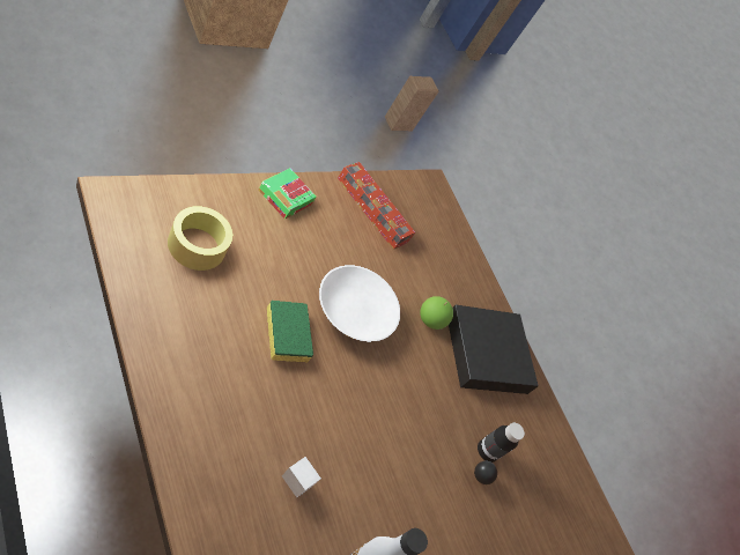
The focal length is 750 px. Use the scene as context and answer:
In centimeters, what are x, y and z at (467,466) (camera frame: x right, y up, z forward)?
(17.0, -32.8, 130.4)

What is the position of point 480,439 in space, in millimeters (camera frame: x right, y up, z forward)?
(198, -291, 1346)

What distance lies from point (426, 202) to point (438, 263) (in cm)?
15.8

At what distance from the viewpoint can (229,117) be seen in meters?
2.463

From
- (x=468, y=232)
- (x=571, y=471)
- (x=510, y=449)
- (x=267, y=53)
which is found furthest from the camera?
(x=267, y=53)

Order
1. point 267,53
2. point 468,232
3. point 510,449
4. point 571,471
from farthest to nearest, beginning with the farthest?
1. point 267,53
2. point 468,232
3. point 571,471
4. point 510,449

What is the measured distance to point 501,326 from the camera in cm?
146.9

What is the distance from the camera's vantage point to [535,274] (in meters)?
2.680

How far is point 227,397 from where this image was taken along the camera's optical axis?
3.885 ft

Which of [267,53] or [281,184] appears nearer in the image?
[281,184]

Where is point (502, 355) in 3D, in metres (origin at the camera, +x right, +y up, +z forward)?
(0.252, -0.149, 1.429)

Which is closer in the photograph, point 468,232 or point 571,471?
point 571,471

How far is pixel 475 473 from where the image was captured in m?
1.281

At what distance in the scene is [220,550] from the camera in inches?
41.44

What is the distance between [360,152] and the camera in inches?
103.93

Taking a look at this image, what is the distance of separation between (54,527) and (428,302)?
93.2 centimetres

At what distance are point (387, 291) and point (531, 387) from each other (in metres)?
0.330

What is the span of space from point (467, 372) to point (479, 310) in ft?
0.486

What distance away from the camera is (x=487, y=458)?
1319 mm

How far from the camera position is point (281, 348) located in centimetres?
124.4

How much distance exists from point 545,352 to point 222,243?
58.95 inches

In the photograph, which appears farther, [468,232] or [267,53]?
[267,53]

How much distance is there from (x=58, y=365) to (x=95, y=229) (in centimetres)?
66.8
